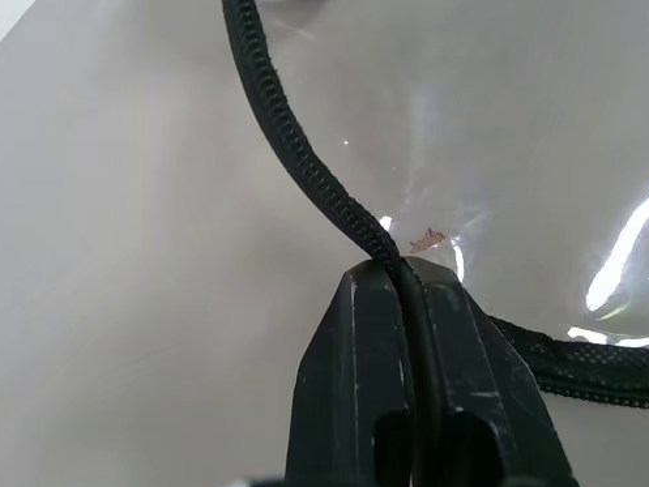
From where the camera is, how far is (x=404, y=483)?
6.3 cm

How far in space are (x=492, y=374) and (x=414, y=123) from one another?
2.93 inches

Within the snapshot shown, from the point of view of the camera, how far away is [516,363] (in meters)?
0.07

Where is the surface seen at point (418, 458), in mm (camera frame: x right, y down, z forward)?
(12, 28, 66)

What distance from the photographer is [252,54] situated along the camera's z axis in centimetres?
8.2

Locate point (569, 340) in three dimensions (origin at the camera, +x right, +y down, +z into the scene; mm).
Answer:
(48, 19, 98)

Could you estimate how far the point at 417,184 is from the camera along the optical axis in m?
0.12

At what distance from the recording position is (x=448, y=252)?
0.373ft

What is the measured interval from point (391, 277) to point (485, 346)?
0.071ft

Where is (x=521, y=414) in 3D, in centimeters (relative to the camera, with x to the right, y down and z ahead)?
(2.4, 2.1, 6.1)

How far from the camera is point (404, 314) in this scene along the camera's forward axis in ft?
0.25

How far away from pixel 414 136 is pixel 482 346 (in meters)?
0.07

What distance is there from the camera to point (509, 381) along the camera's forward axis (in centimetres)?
6.5

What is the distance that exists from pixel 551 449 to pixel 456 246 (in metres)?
0.06

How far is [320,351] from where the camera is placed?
7.0 centimetres

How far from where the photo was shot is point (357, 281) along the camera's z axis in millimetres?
79
